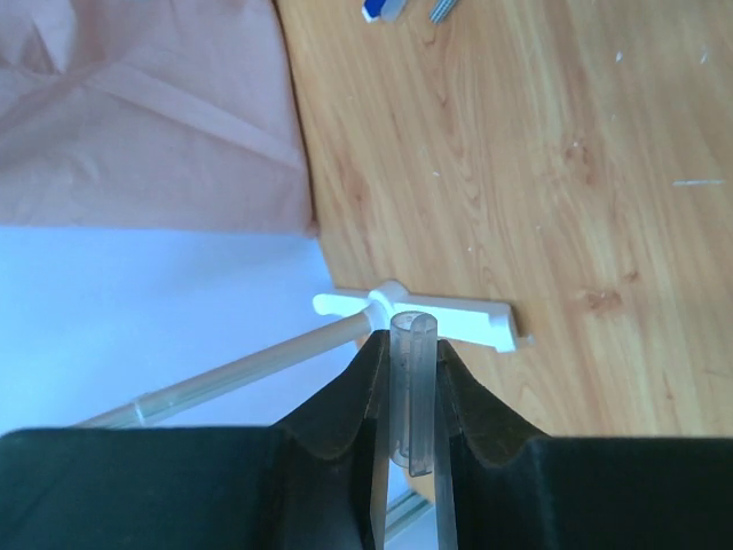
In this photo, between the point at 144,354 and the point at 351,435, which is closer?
the point at 351,435

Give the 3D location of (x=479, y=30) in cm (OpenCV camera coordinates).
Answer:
(6.9, -14.9, 29.6)

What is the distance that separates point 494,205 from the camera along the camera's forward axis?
343mm

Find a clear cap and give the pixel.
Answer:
(415, 377)

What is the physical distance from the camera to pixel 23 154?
48.0 cm

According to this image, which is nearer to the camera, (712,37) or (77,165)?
(712,37)

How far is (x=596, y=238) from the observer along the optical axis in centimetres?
27.8

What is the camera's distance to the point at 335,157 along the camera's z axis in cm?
52.6

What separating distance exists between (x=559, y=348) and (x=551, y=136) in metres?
0.149

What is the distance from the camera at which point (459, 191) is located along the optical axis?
0.370 metres

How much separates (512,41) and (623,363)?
20.6 cm

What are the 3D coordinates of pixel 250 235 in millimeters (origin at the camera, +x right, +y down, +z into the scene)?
(-146, -50, 648)

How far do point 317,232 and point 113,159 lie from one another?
0.236 m

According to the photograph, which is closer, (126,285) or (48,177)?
(48,177)

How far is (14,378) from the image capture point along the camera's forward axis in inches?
21.36

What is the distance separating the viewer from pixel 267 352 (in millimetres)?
457

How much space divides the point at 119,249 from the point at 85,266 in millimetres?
38

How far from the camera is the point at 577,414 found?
1.141 ft
